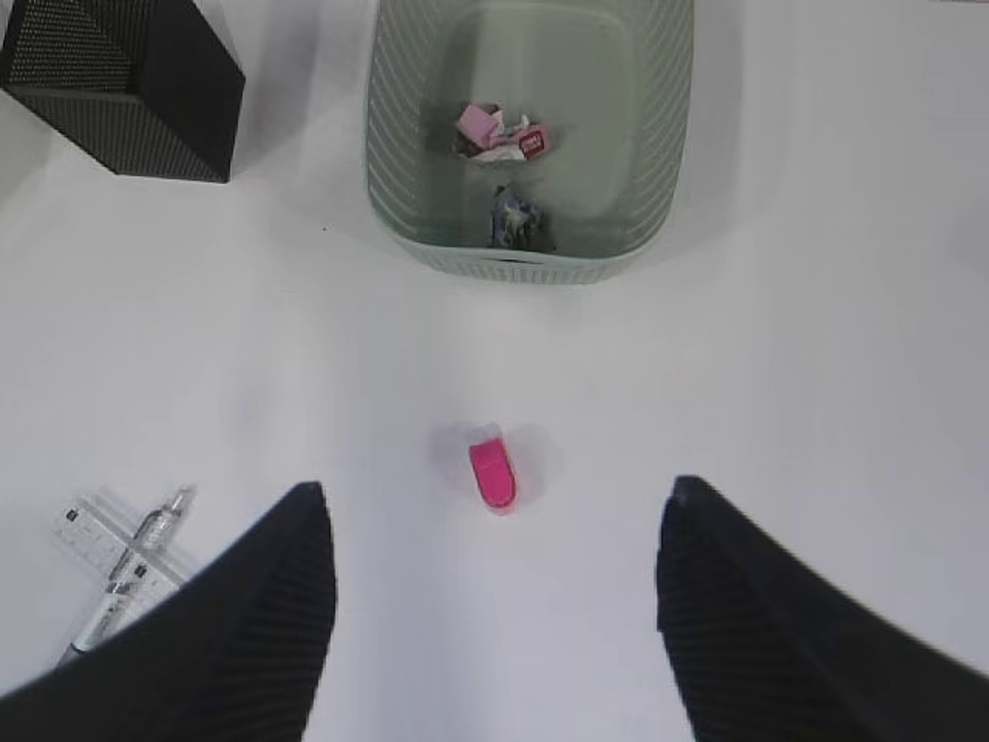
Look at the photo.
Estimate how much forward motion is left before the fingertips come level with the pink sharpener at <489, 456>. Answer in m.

0.235 m

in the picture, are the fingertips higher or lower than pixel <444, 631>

higher

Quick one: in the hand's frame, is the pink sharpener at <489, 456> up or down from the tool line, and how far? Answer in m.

0.145 m down

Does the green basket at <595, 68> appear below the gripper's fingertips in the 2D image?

no

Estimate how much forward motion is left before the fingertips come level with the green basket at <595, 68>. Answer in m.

0.391 m

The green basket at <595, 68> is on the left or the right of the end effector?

right

